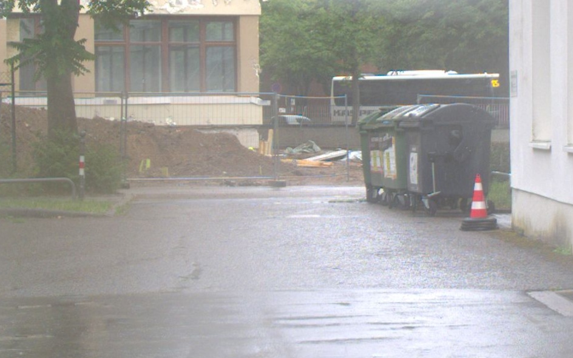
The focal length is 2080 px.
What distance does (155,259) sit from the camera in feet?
66.8

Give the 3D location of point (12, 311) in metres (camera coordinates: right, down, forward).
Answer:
(-2.13, 1.02, 16.07)

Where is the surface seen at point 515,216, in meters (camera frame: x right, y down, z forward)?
(2.97, 0.48, 27.12)

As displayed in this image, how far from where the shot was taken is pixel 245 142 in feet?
179

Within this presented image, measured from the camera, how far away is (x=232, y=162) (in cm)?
5364

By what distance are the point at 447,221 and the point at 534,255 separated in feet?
18.1

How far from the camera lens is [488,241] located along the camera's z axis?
22232mm

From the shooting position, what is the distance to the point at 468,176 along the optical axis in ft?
88.1

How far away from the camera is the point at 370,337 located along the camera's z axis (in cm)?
1406

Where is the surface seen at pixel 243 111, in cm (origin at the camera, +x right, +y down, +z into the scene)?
(-136, -215, 6629)

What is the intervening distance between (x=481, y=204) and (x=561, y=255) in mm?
7621

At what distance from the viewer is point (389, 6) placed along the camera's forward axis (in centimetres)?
7615

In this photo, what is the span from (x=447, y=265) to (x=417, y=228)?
18.1ft

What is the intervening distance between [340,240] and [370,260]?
250 centimetres

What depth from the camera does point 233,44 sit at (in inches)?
2607

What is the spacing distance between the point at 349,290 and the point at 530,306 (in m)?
1.84

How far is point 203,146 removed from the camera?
177 feet

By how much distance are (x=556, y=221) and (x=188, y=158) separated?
105 feet
